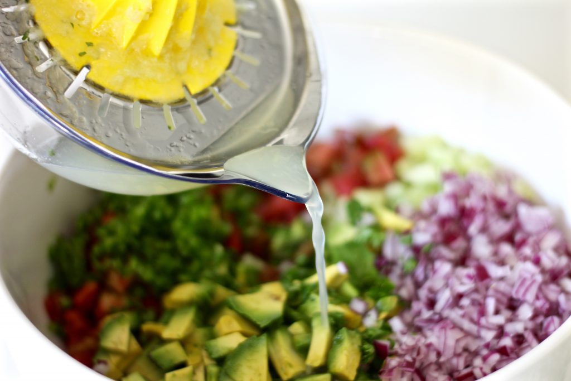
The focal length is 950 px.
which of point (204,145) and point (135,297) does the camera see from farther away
point (135,297)
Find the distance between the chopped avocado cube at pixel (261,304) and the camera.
31.8 centimeters
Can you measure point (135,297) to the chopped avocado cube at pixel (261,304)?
5.9 centimeters
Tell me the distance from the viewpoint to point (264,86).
32.0 centimeters
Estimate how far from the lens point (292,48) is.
33.3 centimeters
